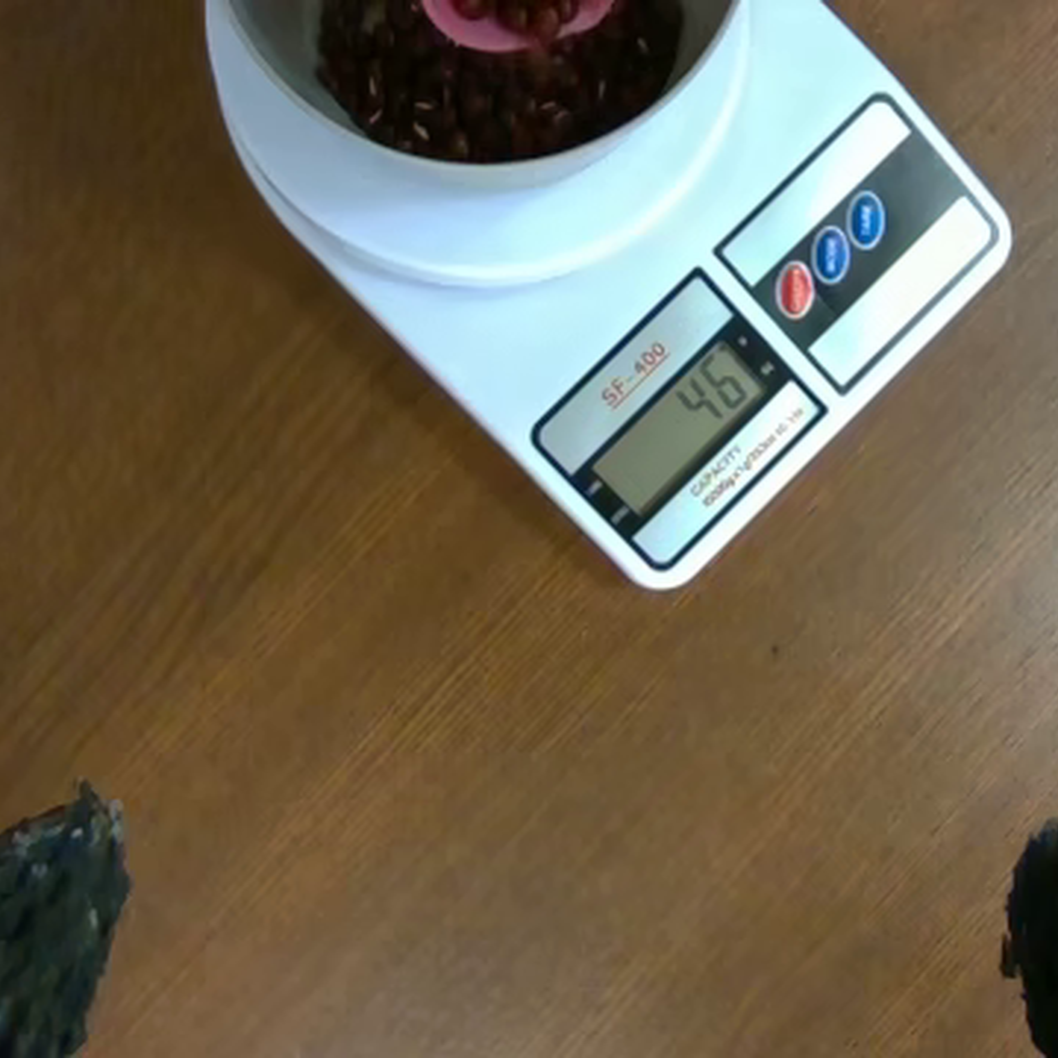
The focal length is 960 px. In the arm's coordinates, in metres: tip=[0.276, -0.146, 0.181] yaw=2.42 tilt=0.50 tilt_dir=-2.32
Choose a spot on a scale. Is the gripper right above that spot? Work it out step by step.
Scale: at (662, 310)
Going straight down, the gripper lands at: (572, 668)
Error right in the picture ~ 0.024 m
Error up in the picture ~ 0.104 m
Picture right, in the arm's axes = (cos(yaw), sin(yaw)) = (cos(2.42), sin(2.42)) = (-0.751, 0.661)
Picture up, in the arm's axes = (-sin(yaw), cos(yaw)) = (-0.661, -0.751)
Move = error right * picture right + error up * picture up = 0.024 * (-0.751, 0.661) + 0.104 * (-0.661, -0.751) = (-0.087, -0.062) m
Goal = tip + move = (0.276, -0.146) + (-0.087, -0.062) = (0.189, -0.208) m
Length of the move = sqrt((-0.087)**2 + (-0.062)**2) = 0.107 m
Lined up (within 0.02 m)? 0.107 >= 0.02, so no
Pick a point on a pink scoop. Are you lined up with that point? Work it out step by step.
Pink scoop: at (512, 42)
Going straight down, the gripper lands at: (572, 668)
Error right in the picture ~ -0.014 m
Error up in the picture ~ 0.142 m
Picture right, in the arm's axes = (cos(yaw), sin(yaw)) = (cos(2.42), sin(2.42)) = (-0.751, 0.661)
Picture up, in the arm's axes = (-sin(yaw), cos(yaw)) = (-0.661, -0.751)
Move = error right * picture right + error up * picture up = -0.014 * (-0.751, 0.661) + 0.142 * (-0.661, -0.751) = (-0.083, -0.116) m
Goal = tip + move = (0.276, -0.146) + (-0.083, -0.116) = (0.193, -0.262) m
Length of the move = sqrt((-0.083)**2 + (-0.116)**2) = 0.143 m
Lined up (within 0.02 m)? 0.143 >= 0.02, so no
